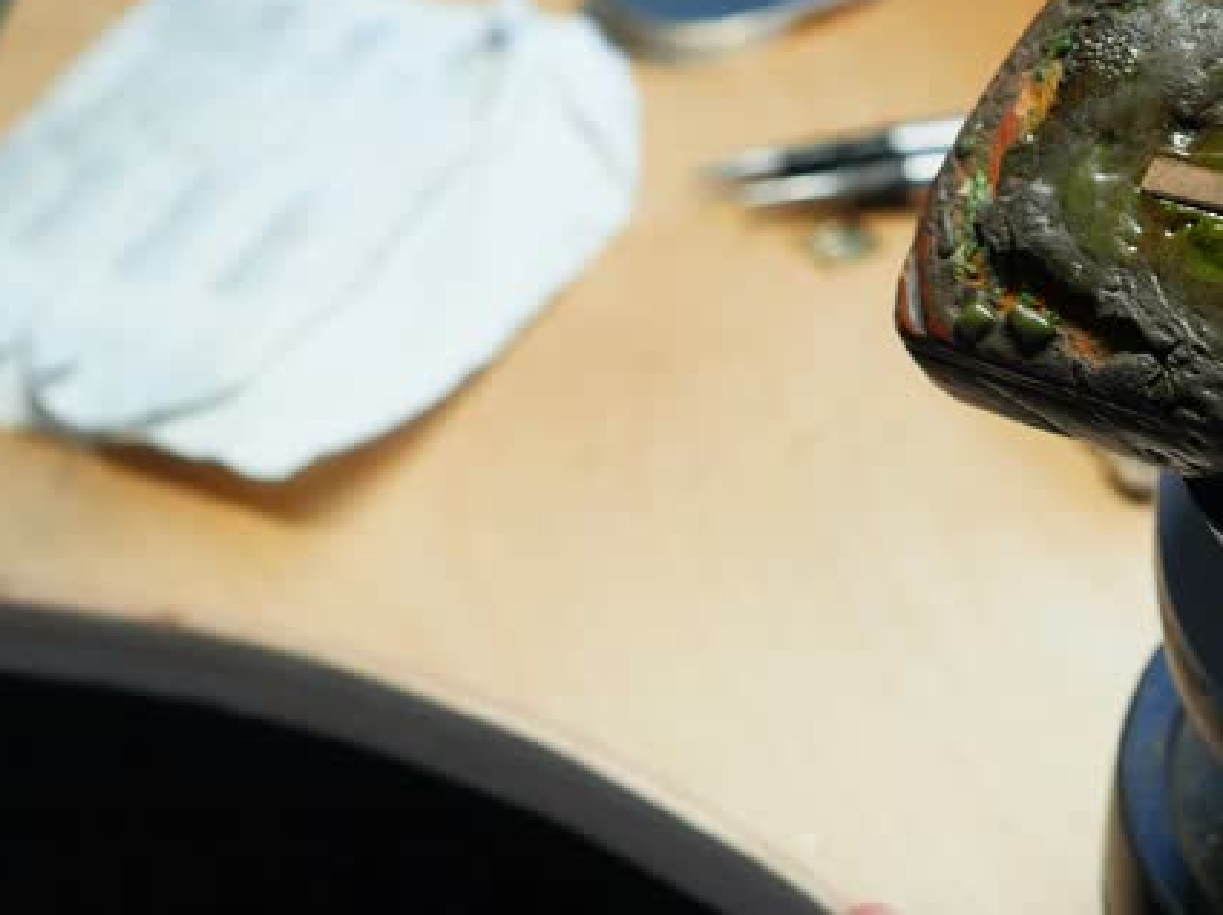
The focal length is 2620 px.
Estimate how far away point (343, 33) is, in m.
0.77
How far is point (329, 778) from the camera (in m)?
0.68
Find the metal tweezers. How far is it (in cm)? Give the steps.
Location: (841, 168)
Opposite edges: (717, 185), (951, 148)
Span in pixels = √((951 - 717)² + (185 - 148)²) = 237 px
Actual span ≈ 6.3 cm
Depth = focal length · actual span / span in pixels = 2620 · 6.3 / 237 = 69.6 cm
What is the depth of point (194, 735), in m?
0.69
